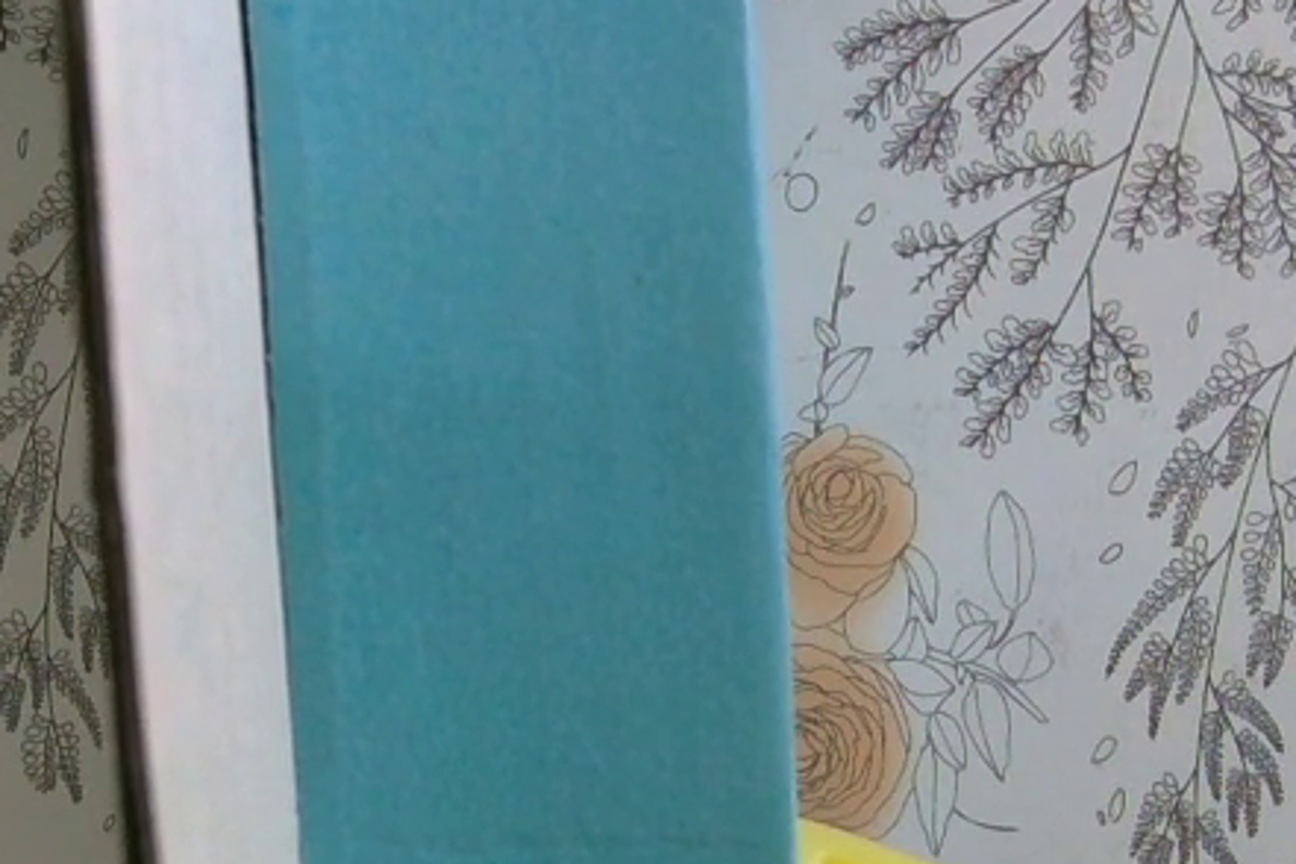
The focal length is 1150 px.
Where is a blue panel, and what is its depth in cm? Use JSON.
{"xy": [504, 433], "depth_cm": 5.9}
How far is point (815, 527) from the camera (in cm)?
19.7
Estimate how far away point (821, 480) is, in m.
0.20
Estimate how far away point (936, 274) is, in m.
0.20
